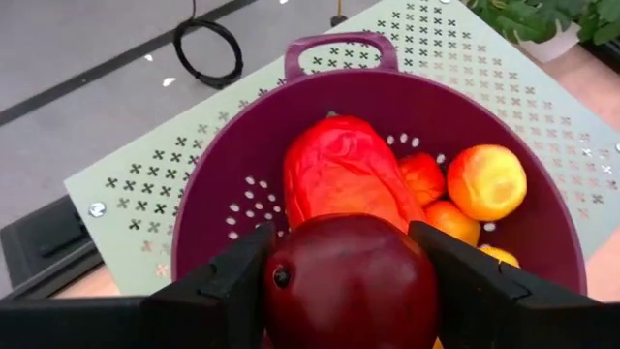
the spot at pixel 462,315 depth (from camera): 7.4 centimeters.
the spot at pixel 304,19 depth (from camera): 156.8 centimeters.
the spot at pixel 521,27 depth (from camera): 36.9 centimeters.
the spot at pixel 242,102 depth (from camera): 21.6 centimeters.
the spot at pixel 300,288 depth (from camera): 7.2 centimeters.
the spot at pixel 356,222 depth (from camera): 8.3 centimeters.
